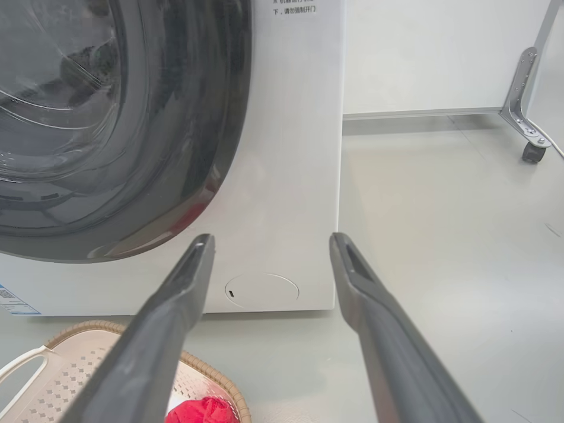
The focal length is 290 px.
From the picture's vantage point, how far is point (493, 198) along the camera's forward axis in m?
0.703

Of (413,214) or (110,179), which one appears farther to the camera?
(413,214)

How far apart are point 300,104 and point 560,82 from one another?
57.92 inches

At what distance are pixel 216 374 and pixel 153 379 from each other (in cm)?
30.1

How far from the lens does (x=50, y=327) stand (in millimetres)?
558

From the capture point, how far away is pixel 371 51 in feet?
2.722

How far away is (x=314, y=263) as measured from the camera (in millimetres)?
416

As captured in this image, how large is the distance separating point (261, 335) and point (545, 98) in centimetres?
135.1

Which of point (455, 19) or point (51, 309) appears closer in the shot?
point (51, 309)

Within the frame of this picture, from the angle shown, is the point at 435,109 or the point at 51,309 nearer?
the point at 51,309

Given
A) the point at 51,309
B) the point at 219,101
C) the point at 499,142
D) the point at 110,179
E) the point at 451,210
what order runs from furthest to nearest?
the point at 499,142
the point at 451,210
the point at 51,309
the point at 110,179
the point at 219,101

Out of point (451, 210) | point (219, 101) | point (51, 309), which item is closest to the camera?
point (219, 101)

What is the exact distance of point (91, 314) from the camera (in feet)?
1.743

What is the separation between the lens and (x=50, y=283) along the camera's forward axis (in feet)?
1.515

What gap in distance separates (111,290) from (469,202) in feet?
2.592

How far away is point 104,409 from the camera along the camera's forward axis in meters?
0.052

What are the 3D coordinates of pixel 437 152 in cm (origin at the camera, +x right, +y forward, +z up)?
(47.8, 90.1, 18.0)

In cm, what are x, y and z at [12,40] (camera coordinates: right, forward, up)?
(-24.8, 26.5, 15.8)

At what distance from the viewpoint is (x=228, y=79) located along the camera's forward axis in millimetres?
212

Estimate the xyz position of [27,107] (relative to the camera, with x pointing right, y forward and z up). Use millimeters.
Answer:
(-265, 302, 109)

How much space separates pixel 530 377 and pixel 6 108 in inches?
29.19

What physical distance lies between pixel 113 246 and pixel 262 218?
18.0cm

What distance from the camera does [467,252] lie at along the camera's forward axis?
583 mm
